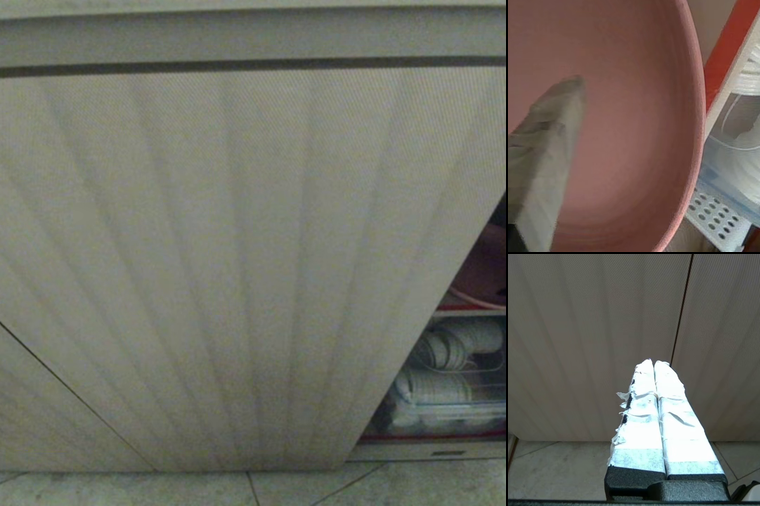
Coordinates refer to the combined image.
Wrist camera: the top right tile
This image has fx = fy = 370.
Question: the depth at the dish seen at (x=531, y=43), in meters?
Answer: 0.197 meters

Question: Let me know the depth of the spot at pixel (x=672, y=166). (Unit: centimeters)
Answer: 14.7 centimeters

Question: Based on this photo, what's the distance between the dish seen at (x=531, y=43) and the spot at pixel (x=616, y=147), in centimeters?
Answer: 7.4 centimeters

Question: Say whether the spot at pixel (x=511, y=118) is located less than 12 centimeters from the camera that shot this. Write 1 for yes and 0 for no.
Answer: 0

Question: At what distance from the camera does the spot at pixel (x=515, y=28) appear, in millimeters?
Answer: 202 millimeters

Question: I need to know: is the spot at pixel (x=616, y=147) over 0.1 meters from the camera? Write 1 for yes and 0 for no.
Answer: 1

